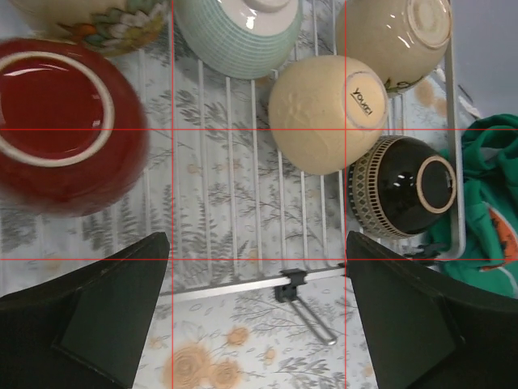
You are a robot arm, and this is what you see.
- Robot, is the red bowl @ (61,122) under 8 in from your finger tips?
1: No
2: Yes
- 2
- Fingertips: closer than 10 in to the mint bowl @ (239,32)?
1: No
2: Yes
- 2
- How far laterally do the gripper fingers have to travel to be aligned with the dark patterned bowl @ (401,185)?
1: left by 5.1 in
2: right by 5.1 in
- 2
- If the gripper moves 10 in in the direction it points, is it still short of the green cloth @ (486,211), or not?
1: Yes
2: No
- 2
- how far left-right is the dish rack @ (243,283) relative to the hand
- left by 0.5 in
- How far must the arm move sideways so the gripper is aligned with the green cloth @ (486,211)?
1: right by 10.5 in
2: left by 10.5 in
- 1
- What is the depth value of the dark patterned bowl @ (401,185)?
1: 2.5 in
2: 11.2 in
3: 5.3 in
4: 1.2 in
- 2
